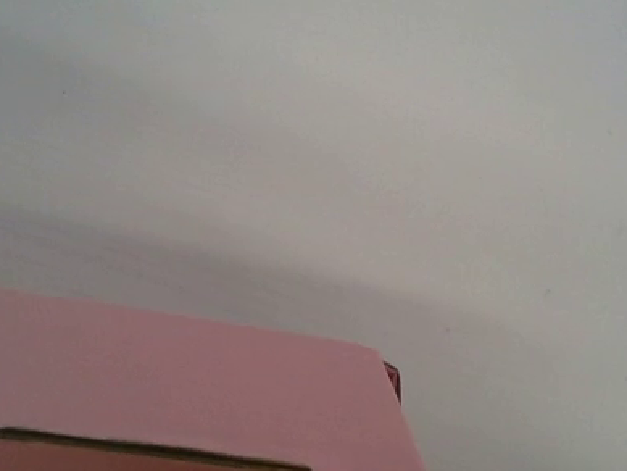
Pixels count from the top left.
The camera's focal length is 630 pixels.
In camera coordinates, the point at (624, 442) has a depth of 21.4 centimetres.
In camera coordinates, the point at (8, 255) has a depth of 20.5 centimetres.
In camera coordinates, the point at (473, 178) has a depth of 26.0 centimetres.
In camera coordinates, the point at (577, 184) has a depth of 27.1 centimetres.
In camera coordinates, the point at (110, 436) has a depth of 7.5 centimetres.
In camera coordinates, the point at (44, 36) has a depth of 25.0 centimetres.
